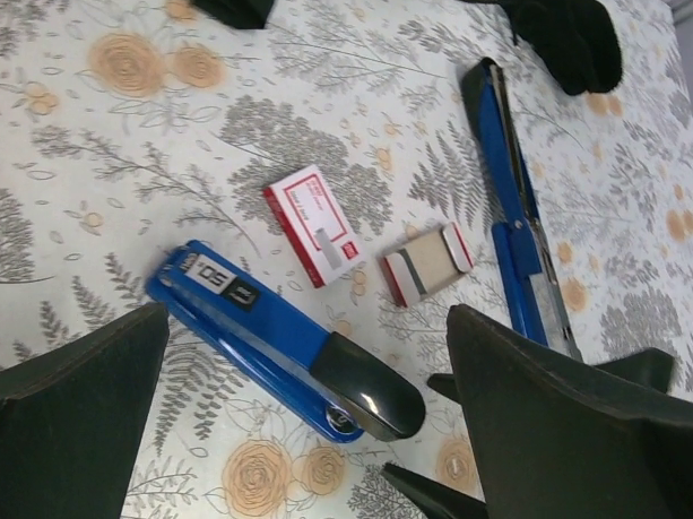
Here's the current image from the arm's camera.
In gripper-forward terms, how far away is the box located at (308, 210) from the tips? Roughly is fine. 13 centimeters
Side of the blue stapler located at (341, 389) with respect to the end effector: left or right? Right
